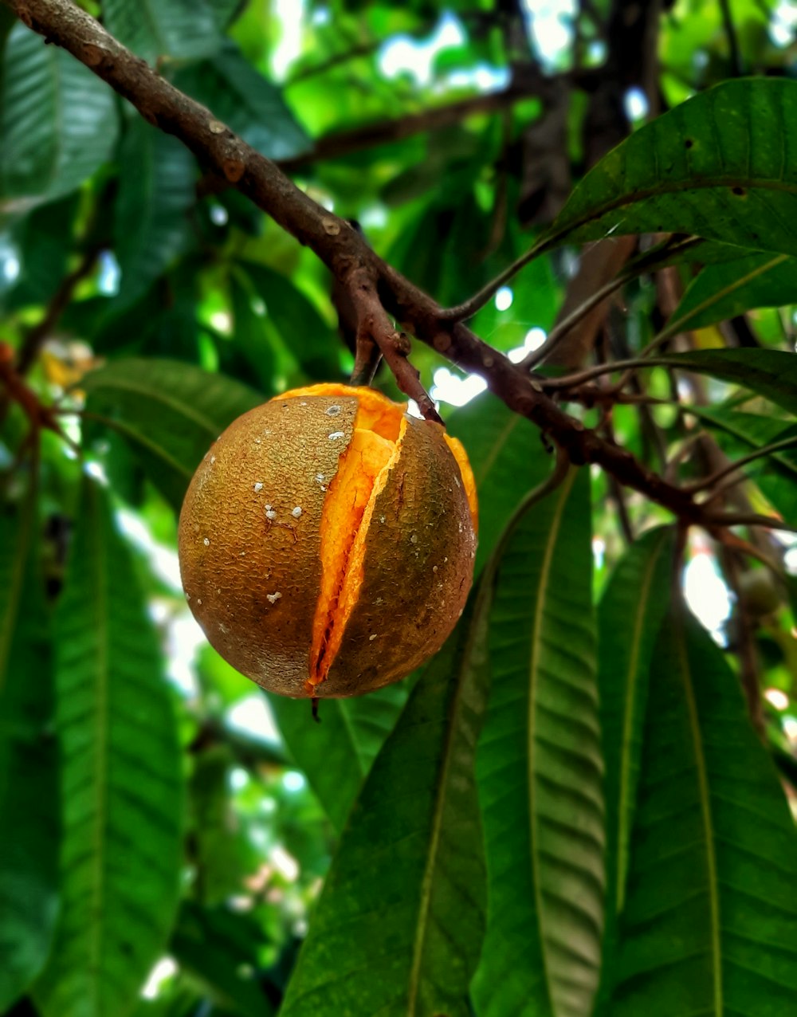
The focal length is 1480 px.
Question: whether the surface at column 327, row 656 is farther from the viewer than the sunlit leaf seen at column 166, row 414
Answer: no

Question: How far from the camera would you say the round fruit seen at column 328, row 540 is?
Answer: 0.376 m

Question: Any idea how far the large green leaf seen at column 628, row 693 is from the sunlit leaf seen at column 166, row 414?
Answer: 0.207 m

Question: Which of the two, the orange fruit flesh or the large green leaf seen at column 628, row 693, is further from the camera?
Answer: the large green leaf

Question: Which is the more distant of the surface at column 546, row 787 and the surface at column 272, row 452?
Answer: the surface at column 546, row 787

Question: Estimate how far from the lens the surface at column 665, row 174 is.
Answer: 0.406 m

